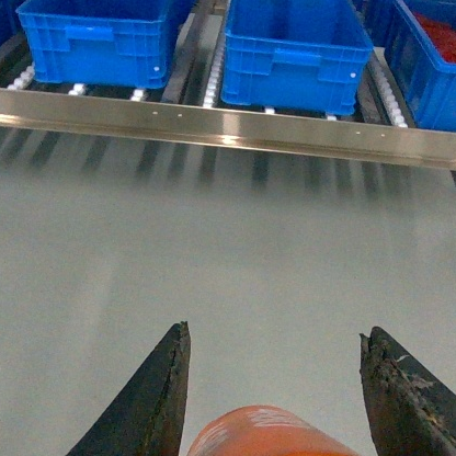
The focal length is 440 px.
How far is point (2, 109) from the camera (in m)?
1.019
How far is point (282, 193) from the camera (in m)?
1.333
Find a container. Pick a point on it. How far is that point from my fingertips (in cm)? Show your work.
Where the fingertips would meet: pixel (269, 320), depth: about 10.1 cm
Container: pixel (274, 63), depth: about 96.8 cm
Forward = object depth - fingertip depth = 96.8 - 10.1 = 86.7 cm
Right of the fingertips: about 8.8 cm
Down from the fingertips: about -37.4 cm
Distance = sqrt(forward^2 + right^2 + down^2) = sqrt(86.7^2 + 8.8^2 + (-37.4)^2) = 94.8 cm
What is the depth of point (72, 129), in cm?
104.0
